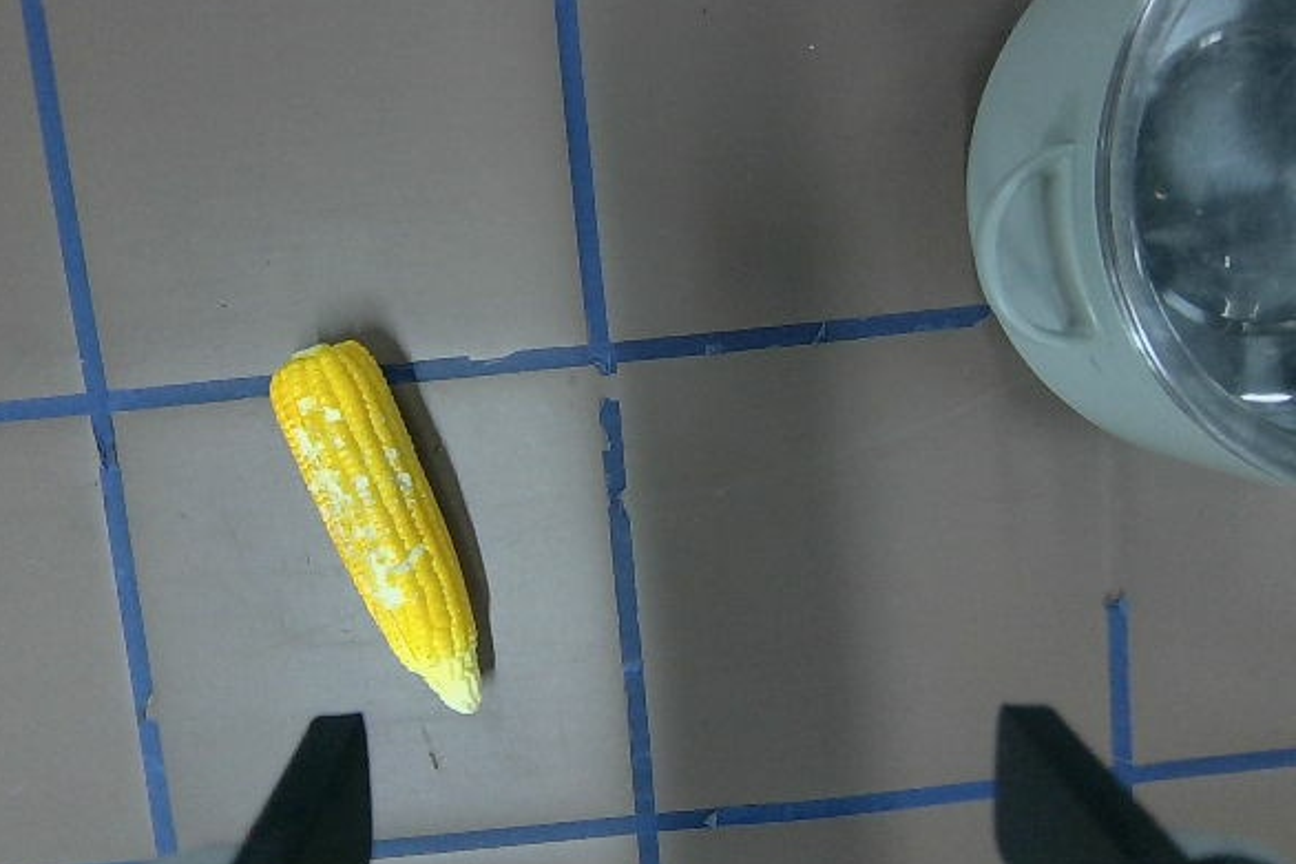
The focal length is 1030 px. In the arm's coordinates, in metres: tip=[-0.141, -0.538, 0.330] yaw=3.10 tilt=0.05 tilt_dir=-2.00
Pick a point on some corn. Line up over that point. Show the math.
Corn: pixel (335, 407)
Going straight down, the gripper lands at: (613, 439)
Error right in the image: about -0.121 m
Error up in the image: about 0.023 m
Image right, in the arm's axes = (cos(yaw), sin(yaw)) = (cos(3.10), sin(3.10)) = (-0.999, 0.042)
Image up, in the arm's axes = (-sin(yaw), cos(yaw)) = (-0.042, -0.999)
Move = error right * image right + error up * image up = -0.121 * (-0.999, 0.042) + 0.023 * (-0.042, -0.999) = (0.120, -0.028) m
Goal = tip + move = (-0.141, -0.538) + (0.120, -0.028) = (-0.021, -0.566) m
Length of the move = sqrt(0.120^2 + (-0.028)^2) = 0.123 m
Lined up to begin with (within 0.02 m)? 0.123 >= 0.02, so no
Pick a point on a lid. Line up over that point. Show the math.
Lid: pixel (1199, 120)
Going straight down, the gripper lands at: (613, 439)
Error right in the image: about 0.248 m
Error up in the image: about 0.137 m
Image right, in the arm's axes = (cos(yaw), sin(yaw)) = (cos(3.10), sin(3.10)) = (-0.999, 0.042)
Image up, in the arm's axes = (-sin(yaw), cos(yaw)) = (-0.042, -0.999)
Move = error right * image right + error up * image up = 0.248 * (-0.999, 0.042) + 0.137 * (-0.042, -0.999) = (-0.254, -0.126) m
Goal = tip + move = (-0.141, -0.538) + (-0.254, -0.126) = (-0.395, -0.664) m
Length of the move = sqrt((-0.254)^2 + (-0.126)^2) = 0.284 m
Lined up to begin with (within 0.02 m)? 0.284 >= 0.02, so no
